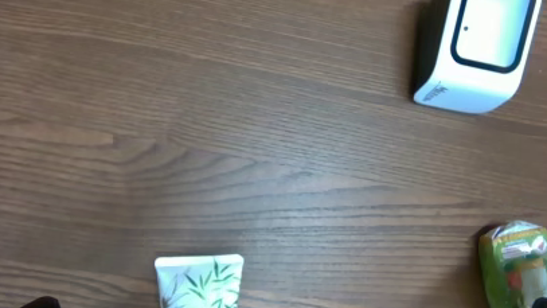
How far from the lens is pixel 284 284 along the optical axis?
403 mm

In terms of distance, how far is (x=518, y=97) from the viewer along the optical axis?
0.478 m

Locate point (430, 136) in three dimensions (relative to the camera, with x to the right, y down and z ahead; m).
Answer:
(0.165, -0.018, 0.453)

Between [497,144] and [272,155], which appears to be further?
[497,144]

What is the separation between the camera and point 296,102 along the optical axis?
436mm

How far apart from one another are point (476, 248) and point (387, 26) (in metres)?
0.251

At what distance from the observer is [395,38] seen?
466 mm

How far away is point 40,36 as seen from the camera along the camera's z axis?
1.339 feet

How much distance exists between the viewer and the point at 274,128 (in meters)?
0.428

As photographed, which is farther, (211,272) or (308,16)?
(308,16)

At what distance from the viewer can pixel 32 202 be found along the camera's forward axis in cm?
38.3

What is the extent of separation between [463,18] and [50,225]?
410 mm

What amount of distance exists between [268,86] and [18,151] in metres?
0.232

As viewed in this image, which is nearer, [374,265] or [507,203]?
[374,265]

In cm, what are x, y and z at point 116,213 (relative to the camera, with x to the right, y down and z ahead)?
(-13.9, 5.3, 39.1)

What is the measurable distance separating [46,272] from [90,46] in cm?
20.6

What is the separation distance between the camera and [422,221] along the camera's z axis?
0.435 metres

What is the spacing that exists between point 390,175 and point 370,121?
0.192ft

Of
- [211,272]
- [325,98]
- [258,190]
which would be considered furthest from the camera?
[325,98]

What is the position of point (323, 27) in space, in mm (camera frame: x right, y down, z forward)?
(52, -131, 455)

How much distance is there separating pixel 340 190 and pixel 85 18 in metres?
0.292

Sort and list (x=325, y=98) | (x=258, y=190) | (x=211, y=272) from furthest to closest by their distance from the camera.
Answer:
(x=325, y=98)
(x=258, y=190)
(x=211, y=272)

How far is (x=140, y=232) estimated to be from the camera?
39.2cm
